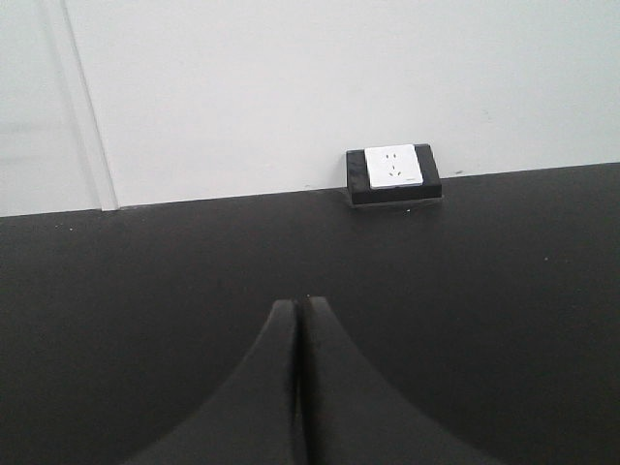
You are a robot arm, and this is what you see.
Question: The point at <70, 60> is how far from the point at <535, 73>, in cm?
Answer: about 75.2 cm

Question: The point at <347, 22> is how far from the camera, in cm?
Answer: about 75.4 cm

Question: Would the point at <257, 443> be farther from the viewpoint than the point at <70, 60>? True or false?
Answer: false

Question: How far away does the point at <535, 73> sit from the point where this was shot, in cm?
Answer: about 79.3 cm

